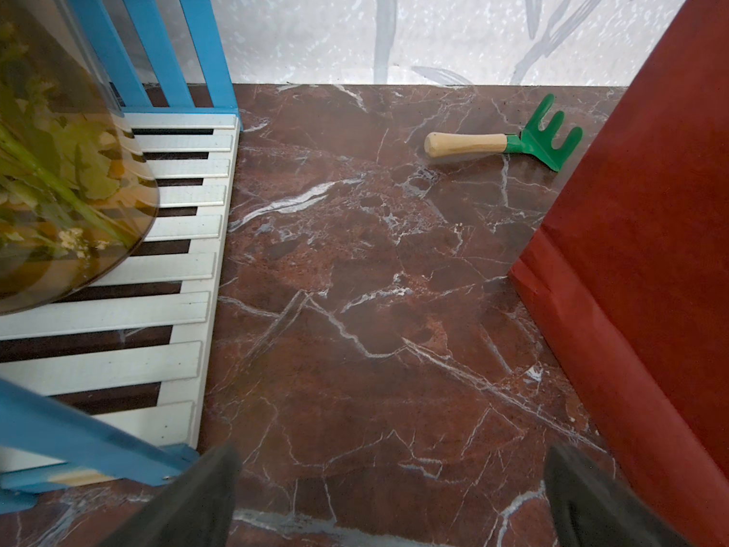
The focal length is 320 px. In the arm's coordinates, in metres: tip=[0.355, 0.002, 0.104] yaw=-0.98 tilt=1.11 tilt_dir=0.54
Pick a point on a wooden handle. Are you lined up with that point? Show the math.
Wooden handle: pixel (442, 145)
Going straight down, the gripper lands at: (372, 495)
Error right in the image ≈ 0.059 m
Error up in the image ≈ 0.266 m
Image right, in the arm's axes = (cos(yaw), sin(yaw)) = (cos(-0.98), sin(-0.98)) = (0.557, -0.830)
Image up, in the arm's axes = (-sin(yaw), cos(yaw)) = (0.830, 0.557)
Move = error right · image right + error up · image up = 0.059 · (0.557, -0.830) + 0.266 · (0.830, 0.557) = (0.254, 0.099) m
Goal = tip + move = (0.355, 0.002) + (0.254, 0.099) = (0.609, 0.101) m
Length of the move = √(0.254² + 0.099²) = 0.273 m
Lined up (within 0.02 m)? 0.273 ≥ 0.02, so no
